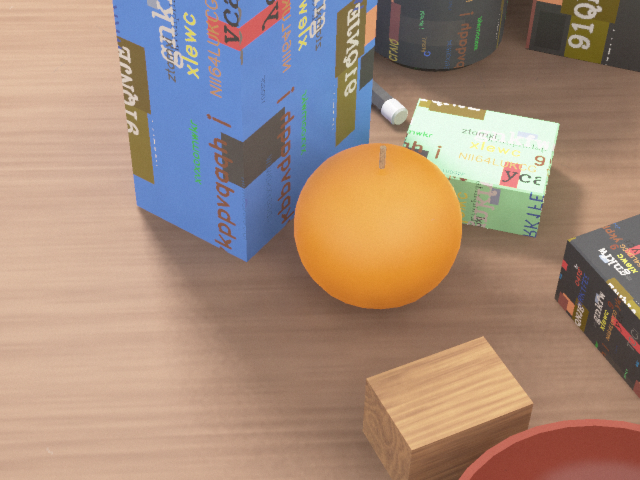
(1) Compute the depth of the block @ <443, 412> in camera coordinates. Measure in cm. No need to be exact.
Solution: 43 centimetres
(2) At what distance from the camera does the box @ <488, 161> appear (cm)? No need to be exact.
Solution: 54 centimetres
(3) how far away is the surface at <639, 433> from the camera in this shot
Measure in cm. No need to be exact.
Solution: 42 centimetres
